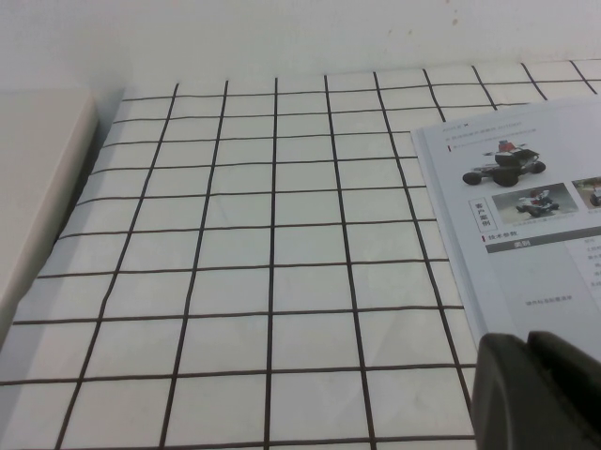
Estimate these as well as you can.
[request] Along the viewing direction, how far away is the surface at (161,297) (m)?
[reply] 0.342 meters.
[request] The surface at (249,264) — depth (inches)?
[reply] 14.2 inches.
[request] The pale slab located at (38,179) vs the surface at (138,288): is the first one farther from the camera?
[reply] Yes.
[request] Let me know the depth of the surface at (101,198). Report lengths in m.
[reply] 0.424 meters.
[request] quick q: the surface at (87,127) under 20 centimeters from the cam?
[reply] No.
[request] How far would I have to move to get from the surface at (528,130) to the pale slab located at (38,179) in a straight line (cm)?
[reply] 37.8 centimeters.
